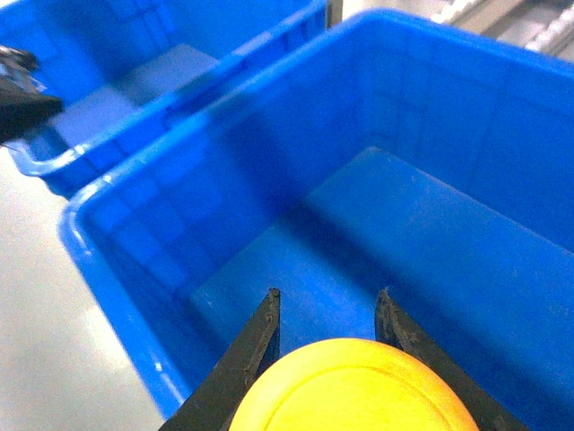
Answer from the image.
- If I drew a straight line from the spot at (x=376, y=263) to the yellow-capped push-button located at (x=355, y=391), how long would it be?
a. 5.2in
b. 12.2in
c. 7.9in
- b.
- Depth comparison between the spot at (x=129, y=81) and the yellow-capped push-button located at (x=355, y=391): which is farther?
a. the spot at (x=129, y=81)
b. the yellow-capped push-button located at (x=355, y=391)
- a.
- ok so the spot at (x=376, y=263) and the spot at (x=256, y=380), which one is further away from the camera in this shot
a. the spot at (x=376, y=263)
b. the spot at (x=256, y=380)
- a.
